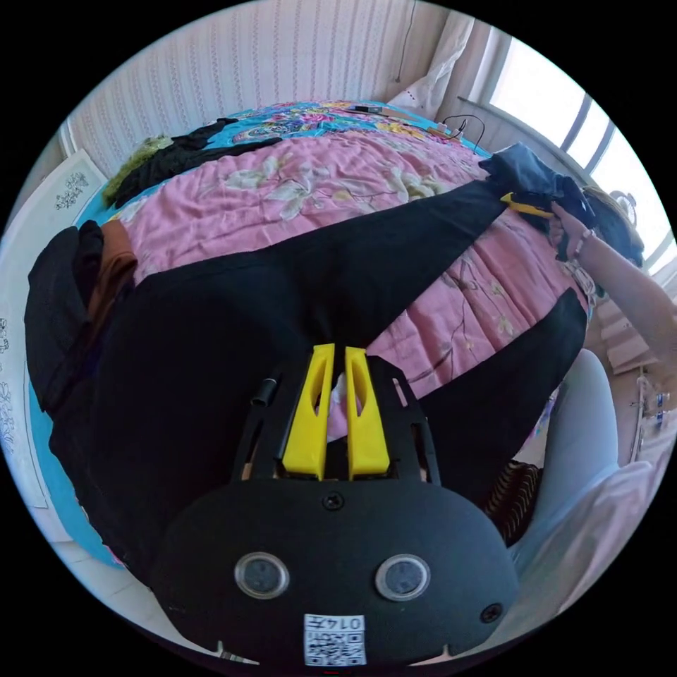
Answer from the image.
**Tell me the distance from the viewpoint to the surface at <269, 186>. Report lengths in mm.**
365

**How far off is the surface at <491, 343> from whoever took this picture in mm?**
288

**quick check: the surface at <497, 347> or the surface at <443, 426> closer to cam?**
surface at <443, 426>

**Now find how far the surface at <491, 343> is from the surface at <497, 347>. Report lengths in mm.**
16

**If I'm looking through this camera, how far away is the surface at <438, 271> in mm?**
319

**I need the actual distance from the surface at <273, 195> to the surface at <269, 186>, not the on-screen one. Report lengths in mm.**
53

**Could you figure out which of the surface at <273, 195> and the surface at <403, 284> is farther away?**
surface at <273, 195>

